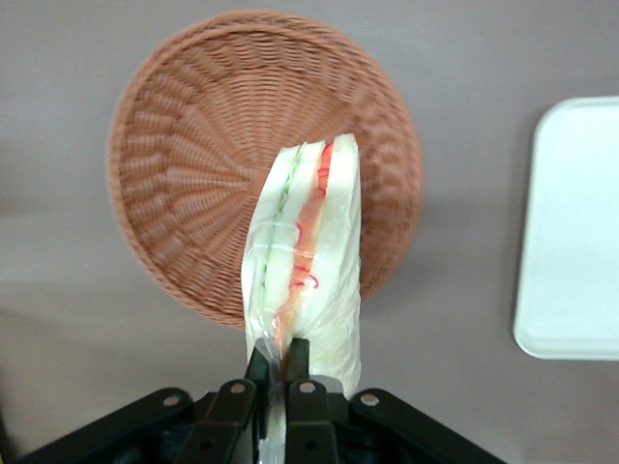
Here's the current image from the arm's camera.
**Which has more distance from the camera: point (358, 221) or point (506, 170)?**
point (506, 170)

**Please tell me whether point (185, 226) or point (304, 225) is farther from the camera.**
point (185, 226)

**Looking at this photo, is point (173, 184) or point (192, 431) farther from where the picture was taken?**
point (173, 184)

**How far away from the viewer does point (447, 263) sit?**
40.1 centimeters

